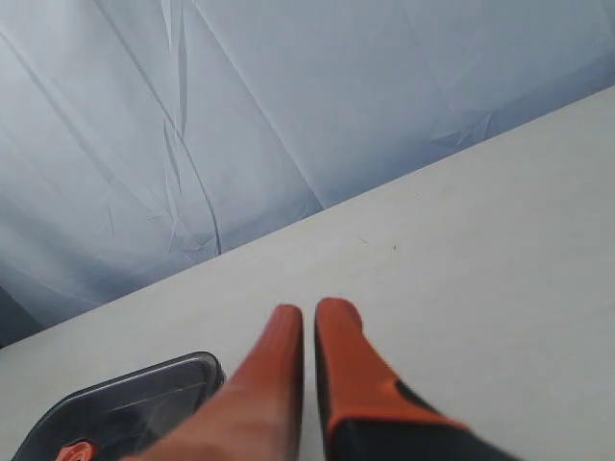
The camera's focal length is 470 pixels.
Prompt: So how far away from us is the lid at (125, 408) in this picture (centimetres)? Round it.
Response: 46

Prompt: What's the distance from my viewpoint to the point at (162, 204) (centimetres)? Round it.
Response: 81

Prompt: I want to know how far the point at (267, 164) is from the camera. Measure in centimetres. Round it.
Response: 74

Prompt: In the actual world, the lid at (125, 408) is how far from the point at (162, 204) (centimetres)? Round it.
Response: 41

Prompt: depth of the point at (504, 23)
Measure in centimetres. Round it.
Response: 59

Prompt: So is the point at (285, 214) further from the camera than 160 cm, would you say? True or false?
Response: false

